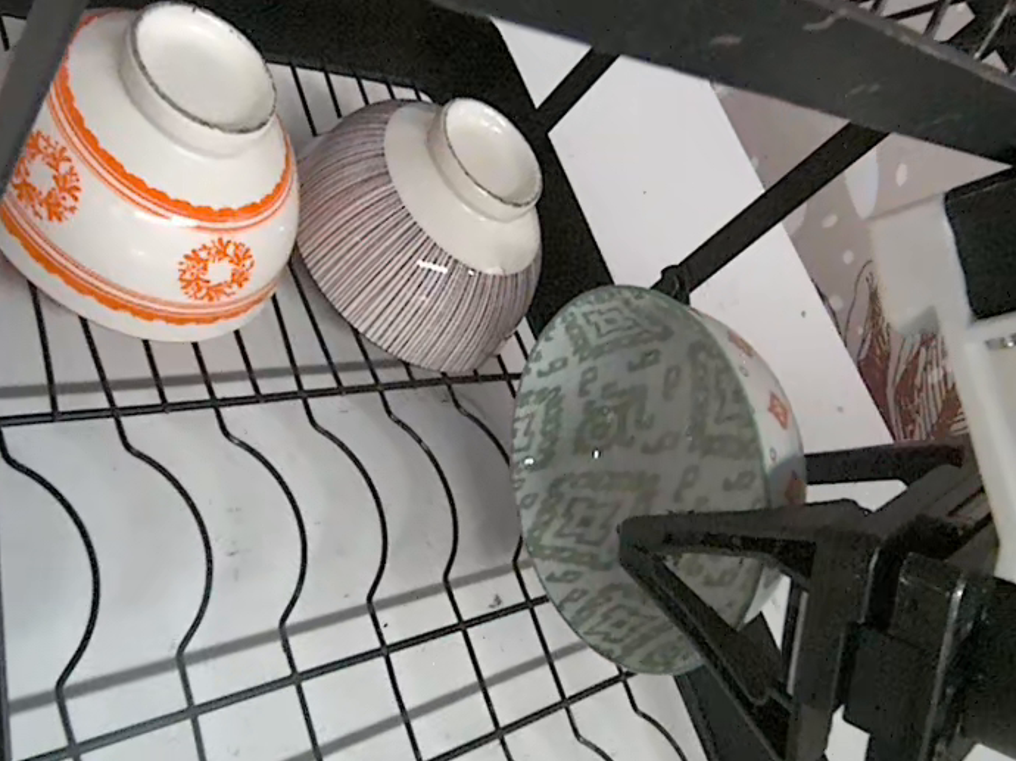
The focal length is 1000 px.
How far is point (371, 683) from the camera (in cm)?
33.6
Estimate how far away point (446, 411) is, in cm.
41.4
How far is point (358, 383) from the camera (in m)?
0.393
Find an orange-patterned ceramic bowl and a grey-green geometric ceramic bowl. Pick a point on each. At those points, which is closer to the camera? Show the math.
Orange-patterned ceramic bowl: at (142, 221), depth ≈ 29.6 cm
Grey-green geometric ceramic bowl: at (651, 424), depth ≈ 33.3 cm
Comparison: 29.6 < 33.3
Answer: orange-patterned ceramic bowl
